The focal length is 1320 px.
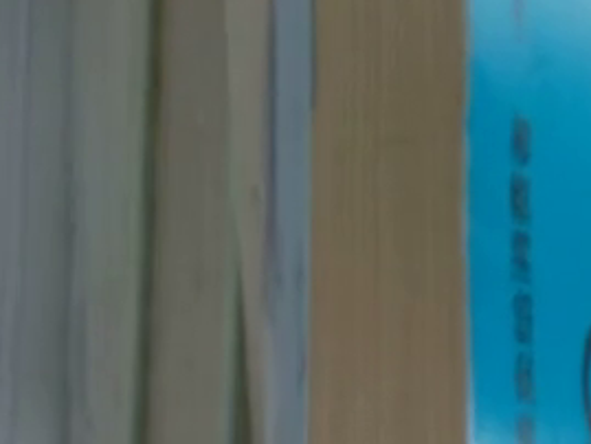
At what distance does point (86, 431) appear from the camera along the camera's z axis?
232 mm

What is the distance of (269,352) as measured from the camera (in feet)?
0.65

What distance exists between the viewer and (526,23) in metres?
0.21

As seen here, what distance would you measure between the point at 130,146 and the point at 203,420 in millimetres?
51

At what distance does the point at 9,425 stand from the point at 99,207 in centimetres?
4.0

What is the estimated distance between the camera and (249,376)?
0.21 metres

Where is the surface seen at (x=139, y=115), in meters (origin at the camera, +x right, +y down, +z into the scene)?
(-0.027, -0.019, 0.233)

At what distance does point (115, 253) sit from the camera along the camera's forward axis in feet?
0.76

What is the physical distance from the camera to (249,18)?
0.21m

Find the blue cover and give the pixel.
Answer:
[565, 223]

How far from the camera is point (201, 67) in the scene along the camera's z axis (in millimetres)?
229

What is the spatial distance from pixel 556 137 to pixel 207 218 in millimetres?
59

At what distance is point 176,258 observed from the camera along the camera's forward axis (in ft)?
0.74

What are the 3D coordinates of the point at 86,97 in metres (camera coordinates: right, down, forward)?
(-0.038, -0.023, 0.243)
